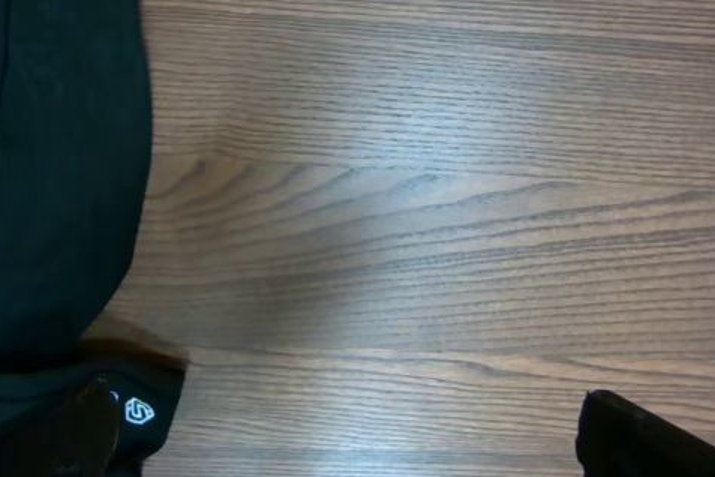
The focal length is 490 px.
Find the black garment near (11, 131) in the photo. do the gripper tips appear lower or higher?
lower

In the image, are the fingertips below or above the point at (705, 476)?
above

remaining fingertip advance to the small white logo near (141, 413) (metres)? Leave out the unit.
0.157

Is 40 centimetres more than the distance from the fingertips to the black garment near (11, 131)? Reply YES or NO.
YES

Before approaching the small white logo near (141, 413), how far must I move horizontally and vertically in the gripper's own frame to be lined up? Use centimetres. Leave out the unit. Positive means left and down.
(13.4, 16.7)

